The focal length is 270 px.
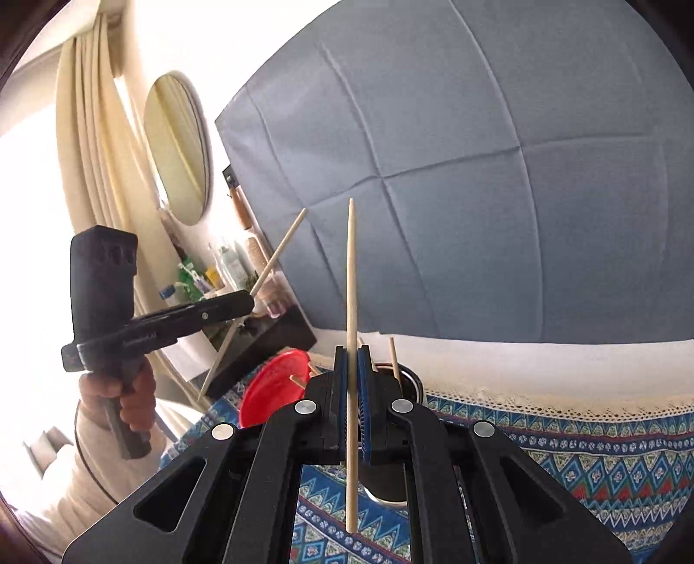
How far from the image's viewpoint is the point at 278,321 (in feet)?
2.27

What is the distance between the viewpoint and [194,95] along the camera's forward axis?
0.50 m

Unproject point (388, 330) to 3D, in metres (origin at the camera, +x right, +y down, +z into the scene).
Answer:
(0.090, 0.088, 0.559)

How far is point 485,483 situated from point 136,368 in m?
0.24

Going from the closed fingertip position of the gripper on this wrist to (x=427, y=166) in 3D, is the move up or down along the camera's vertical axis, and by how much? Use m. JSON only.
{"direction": "up", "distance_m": 0.201}

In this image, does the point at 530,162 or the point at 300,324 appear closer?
the point at 530,162

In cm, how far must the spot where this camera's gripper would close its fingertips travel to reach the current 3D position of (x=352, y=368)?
1.8

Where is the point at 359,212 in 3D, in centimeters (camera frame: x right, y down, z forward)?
(2.2, -12.8, 43.3)

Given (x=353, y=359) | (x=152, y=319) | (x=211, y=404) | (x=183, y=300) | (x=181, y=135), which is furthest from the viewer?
(x=183, y=300)

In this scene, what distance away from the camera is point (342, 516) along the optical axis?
0.25 m

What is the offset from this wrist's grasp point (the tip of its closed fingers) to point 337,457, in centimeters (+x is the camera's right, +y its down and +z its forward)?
(-0.4, 1.2, -6.3)

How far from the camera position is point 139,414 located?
0.534ft

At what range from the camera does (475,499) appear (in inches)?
1.92

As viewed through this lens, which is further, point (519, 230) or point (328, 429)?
point (519, 230)

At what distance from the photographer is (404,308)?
1.624 ft

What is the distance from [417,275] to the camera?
0.43 meters

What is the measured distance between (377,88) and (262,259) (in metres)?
0.50

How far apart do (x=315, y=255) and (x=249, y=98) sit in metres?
0.38

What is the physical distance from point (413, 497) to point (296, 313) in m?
0.70

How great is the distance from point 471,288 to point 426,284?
7.8 centimetres

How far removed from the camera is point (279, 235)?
601 millimetres

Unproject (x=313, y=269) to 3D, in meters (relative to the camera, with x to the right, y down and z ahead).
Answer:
(-0.074, -0.044, 0.598)

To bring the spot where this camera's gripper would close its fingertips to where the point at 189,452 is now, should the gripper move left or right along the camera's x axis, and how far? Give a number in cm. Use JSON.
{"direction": "left", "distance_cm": 4.6}

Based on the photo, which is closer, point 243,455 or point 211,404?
point 243,455

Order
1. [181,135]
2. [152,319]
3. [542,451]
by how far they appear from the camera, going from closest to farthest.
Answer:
[152,319], [542,451], [181,135]

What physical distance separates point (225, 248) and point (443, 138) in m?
0.68

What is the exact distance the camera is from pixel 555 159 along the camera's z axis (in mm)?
209
